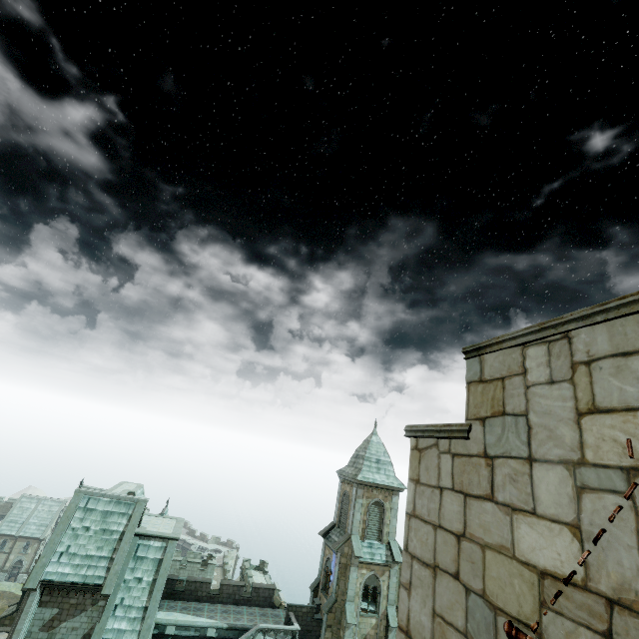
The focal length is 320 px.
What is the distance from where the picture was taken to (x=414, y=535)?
3504mm

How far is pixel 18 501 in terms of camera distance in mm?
67438

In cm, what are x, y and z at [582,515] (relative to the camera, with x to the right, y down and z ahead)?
(172, 128, 209)

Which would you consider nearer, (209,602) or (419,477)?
(419,477)

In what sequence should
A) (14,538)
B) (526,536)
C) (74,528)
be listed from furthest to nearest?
(14,538) → (74,528) → (526,536)

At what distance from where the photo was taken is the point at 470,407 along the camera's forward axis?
10.7ft

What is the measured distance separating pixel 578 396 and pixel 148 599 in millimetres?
34001

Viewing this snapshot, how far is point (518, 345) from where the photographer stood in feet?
9.66

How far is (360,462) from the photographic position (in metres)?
34.5

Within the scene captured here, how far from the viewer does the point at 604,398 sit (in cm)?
216

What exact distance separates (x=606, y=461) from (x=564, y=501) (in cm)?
41

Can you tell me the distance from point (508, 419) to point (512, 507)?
0.68 m

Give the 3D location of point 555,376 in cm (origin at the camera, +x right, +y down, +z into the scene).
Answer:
(187, 46, 253)

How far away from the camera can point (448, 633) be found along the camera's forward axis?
277cm

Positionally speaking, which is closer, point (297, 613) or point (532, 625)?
point (532, 625)

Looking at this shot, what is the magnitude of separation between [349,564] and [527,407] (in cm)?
3460

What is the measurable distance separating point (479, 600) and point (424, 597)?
29.4 inches

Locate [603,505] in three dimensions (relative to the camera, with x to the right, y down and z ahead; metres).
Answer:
(1.78, 1.17, 2.00)

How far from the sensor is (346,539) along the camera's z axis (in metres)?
30.5

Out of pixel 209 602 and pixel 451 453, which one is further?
pixel 209 602

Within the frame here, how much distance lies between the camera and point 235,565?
221 ft

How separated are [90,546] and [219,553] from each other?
54.4 metres

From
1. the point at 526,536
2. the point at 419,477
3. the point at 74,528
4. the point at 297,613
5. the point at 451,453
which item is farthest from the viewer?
the point at 297,613
